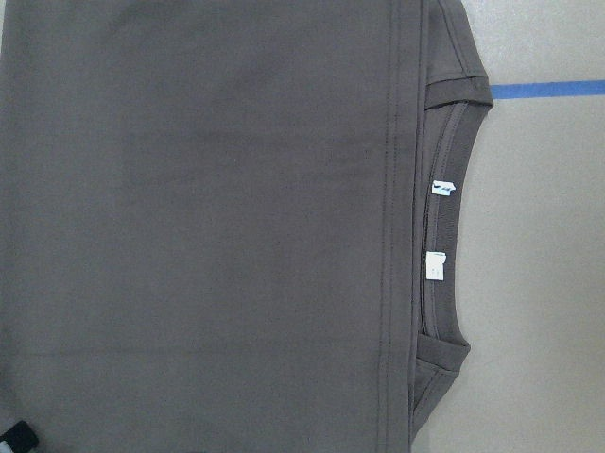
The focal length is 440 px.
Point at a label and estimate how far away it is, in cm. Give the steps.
Location: (436, 259)
Edge pixels: (435, 252), (435, 279)
Apparent size = 279 − 252 = 27 px
True size ≈ 1.9 cm
Depth = focal length × true size / apparent size = 440 × 1.9 / 27 = 31.0 cm
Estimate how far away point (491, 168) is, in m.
0.301
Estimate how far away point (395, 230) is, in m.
0.304
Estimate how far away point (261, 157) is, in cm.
31.8
